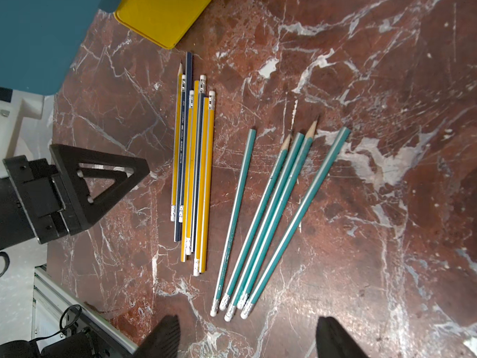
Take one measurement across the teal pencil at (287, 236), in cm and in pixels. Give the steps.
Real size ≈ 18.8 cm
Opposite edges: (243, 318), (346, 128)
Apparent size = √((346 - 243)² + (318 - 128)²) = 216 px
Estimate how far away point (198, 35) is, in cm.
28.0
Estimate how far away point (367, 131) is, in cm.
18.0
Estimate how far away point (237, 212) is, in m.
0.242
